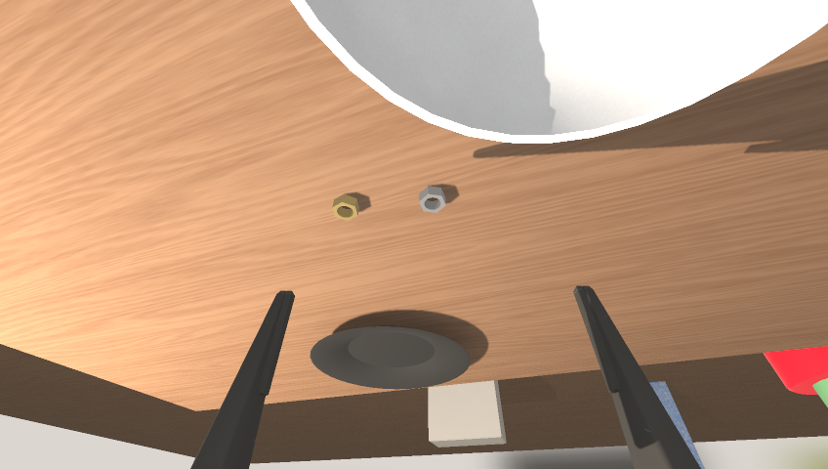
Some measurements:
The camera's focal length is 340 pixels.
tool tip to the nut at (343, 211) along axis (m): 0.068
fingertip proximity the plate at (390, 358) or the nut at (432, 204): nut
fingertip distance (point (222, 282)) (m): 0.196
